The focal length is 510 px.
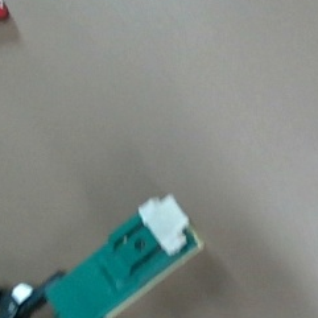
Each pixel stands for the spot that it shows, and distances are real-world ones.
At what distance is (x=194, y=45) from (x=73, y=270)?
205 millimetres

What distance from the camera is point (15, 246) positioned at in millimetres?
450

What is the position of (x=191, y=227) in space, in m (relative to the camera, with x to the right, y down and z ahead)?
(0.026, 0.054, 0.404)

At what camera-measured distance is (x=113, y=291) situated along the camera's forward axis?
388 millimetres

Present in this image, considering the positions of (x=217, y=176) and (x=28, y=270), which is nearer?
(x=217, y=176)

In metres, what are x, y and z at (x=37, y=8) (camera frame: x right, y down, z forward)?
(-0.102, -0.128, 0.479)

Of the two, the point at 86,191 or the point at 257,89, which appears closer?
the point at 257,89

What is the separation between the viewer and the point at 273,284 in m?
0.382

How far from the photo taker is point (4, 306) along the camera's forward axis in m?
0.406

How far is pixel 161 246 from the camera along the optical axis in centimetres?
36.3

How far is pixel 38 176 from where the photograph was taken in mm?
454

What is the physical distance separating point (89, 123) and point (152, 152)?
0.200 ft

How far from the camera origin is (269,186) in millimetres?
395

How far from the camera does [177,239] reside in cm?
36.3

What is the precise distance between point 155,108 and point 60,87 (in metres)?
0.086

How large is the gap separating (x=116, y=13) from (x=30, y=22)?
0.078m

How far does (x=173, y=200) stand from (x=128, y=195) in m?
0.041

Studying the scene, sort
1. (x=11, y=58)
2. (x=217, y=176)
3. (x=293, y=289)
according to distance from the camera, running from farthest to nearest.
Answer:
(x=11, y=58)
(x=217, y=176)
(x=293, y=289)

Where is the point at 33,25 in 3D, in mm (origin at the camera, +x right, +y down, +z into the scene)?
(-105, -113, 477)

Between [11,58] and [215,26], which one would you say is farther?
[11,58]

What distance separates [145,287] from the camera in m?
0.396

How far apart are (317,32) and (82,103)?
202mm

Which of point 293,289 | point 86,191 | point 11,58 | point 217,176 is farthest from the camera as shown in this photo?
point 11,58
